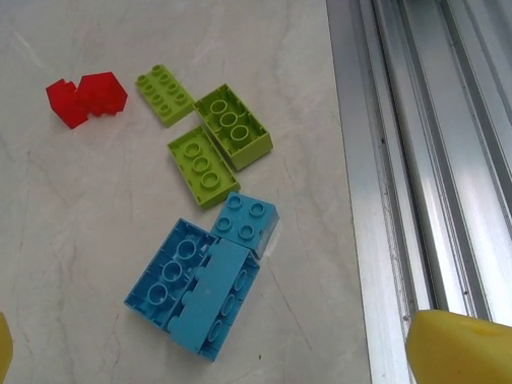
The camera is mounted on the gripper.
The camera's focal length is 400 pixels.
Knock the red lego seen at column 102, row 94 into the smaller blue brick seen at column 248, row 219: which way does the smaller blue brick seen at column 248, row 219 go on camera, left or right?
right

If you widened the canvas to add room next to the smaller blue brick seen at column 248, row 219 on the side away from the red lego seen at column 102, row 94, which edge would you extend, right or left?
right

Using the usual image convention with the origin at the top-left corner, which has a greater row index: the red lego seen at column 102, row 94 or the smaller blue brick seen at column 248, row 219?
the smaller blue brick

